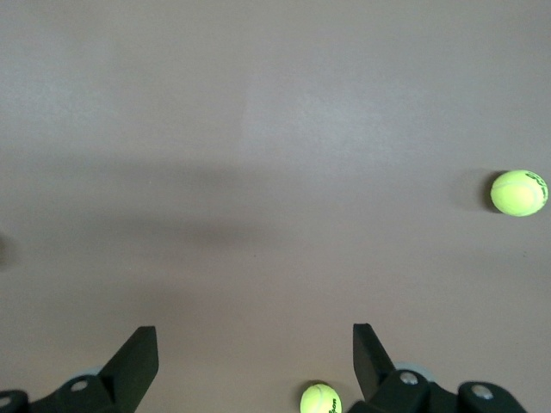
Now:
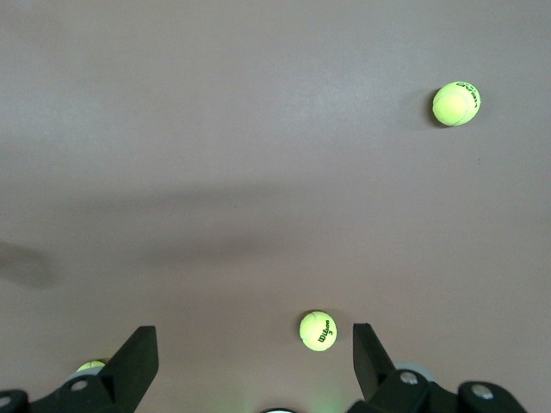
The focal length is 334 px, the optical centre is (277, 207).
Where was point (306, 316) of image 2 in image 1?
[310, 387]
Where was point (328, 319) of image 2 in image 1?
[335, 398]
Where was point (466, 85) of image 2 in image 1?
[536, 178]
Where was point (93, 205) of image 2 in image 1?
[88, 226]
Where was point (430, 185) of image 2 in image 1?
[469, 269]
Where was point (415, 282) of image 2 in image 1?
[432, 368]
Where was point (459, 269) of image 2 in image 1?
[481, 361]
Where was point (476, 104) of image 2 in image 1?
[544, 200]
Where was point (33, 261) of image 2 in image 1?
[0, 277]
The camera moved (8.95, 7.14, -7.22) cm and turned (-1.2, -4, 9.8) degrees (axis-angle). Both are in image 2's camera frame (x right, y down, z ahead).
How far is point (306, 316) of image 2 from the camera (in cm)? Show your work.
Same point in image 1: (310, 387)
Lens distortion: small
Corrected for the turn = (310, 387) rotated by (1.2, 4, -9.8) degrees = (363, 370)
Shift in x = 363 − 306 = 57 px
Pixels from centre = 363 − 277 = 86 px
Depth = (focal length × move right − pixels from centre × move ahead) / shift = (334 × 8.95 − 86 × (-7.22)) / 57 = (2989.3 − (-620.92)) / 57 = 3610.22 / 57 = 63.3 cm
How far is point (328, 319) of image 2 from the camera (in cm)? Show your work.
Same point in image 1: (335, 398)
Lens distortion: small
Corrected for the turn = (335, 398) rotated by (1.2, 4, -9.8) degrees = (390, 378)
Shift in x = 390 − 328 = 62 px
Pixels from centre = 390 − 277 = 113 px
Depth = (focal length × move right − pixels from centre × move ahead) / shift = (334 × 8.95 − 113 × (-7.22)) / 62 = (2989.3 − (-815.86)) / 62 = 3805.16 / 62 = 61.4 cm
